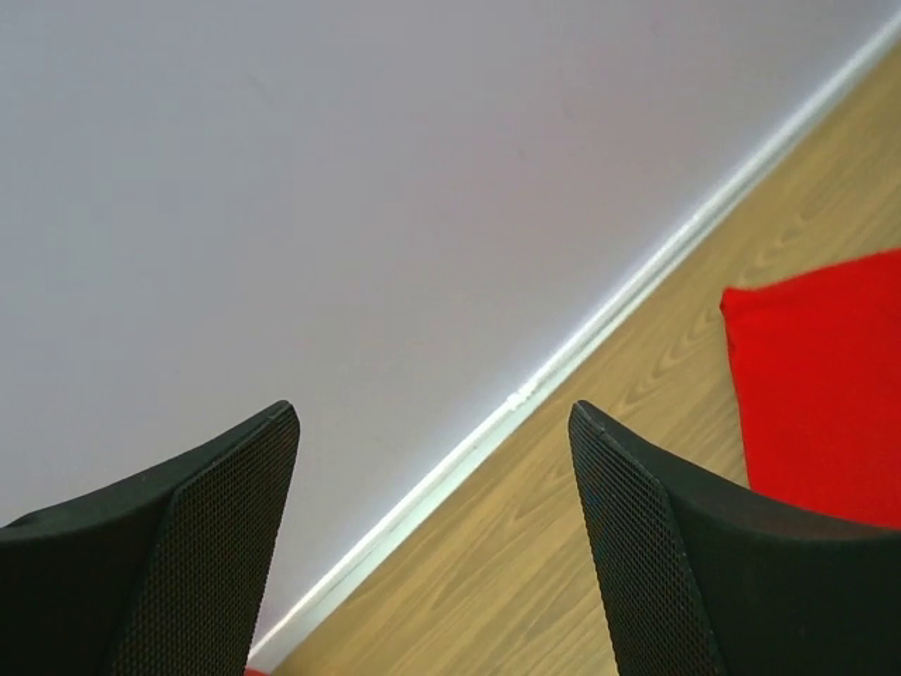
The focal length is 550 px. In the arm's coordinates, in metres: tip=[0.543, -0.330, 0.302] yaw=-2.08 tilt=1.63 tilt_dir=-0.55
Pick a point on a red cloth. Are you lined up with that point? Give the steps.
Red cloth: at (814, 338)
Where the gripper would land if lowered straight down: (709, 652)
Gap right in the image ≈ 0.126 m
Gap up in the image ≈ 0.156 m
Image right, in the arm's axes = (cos(yaw), sin(yaw)) = (cos(-2.08), sin(-2.08)) = (-0.487, -0.873)
Image up, in the arm's axes = (-sin(yaw), cos(yaw)) = (0.873, -0.487)
Move = gap right × image right + gap up × image up = 0.126 × (-0.487, -0.873) + 0.156 × (0.873, -0.487) = (0.075, -0.186) m
New position = tip + move = (0.543, -0.330) + (0.075, -0.186) = (0.618, -0.516) m
Length of the move = √(0.075² + (-0.186)²) = 0.201 m
Lined up (within 0.02 m)? 0.201 ≥ 0.02, so no
